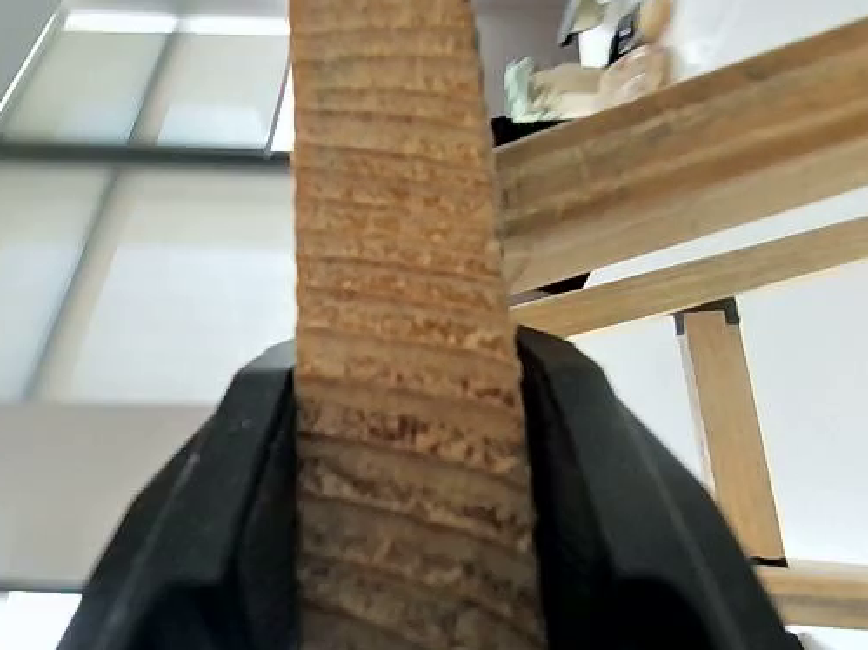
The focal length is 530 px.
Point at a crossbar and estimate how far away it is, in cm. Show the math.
Pixel: (721, 278)
Edge pixels: (719, 254), (731, 298)
Span in pixels = sqrt((731 - 719)**2 + (298 - 254)**2) = 46 px
Real span ~ 1.5 cm
Distance from the camera = focal length * real span / span in pixels = 530 * 1.5 / 46 = 17.3 cm
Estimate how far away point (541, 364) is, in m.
0.075
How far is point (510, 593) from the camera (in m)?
0.064
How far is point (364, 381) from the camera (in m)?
0.073
